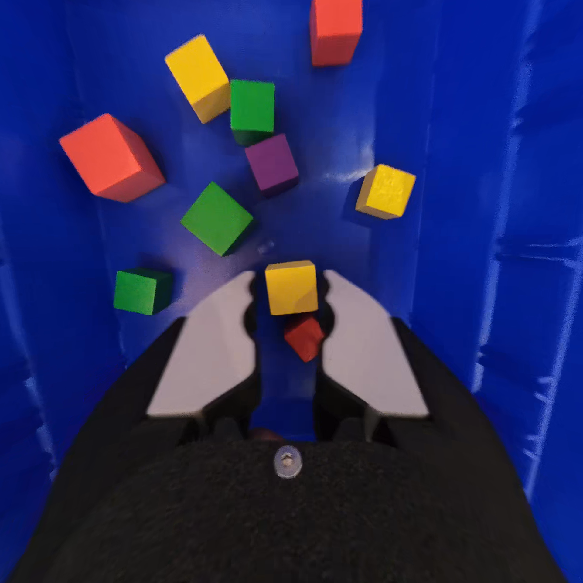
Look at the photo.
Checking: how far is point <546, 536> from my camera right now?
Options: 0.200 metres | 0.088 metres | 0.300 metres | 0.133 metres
0.088 metres
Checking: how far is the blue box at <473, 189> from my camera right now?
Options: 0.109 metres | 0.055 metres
0.109 metres
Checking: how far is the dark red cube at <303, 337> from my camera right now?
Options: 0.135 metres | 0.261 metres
0.135 metres
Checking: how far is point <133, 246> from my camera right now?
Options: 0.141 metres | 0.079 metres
0.141 metres
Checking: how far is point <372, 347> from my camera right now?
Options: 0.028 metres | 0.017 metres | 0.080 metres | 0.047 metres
0.080 metres
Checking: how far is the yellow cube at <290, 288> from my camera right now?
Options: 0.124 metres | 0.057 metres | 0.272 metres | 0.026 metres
0.124 metres
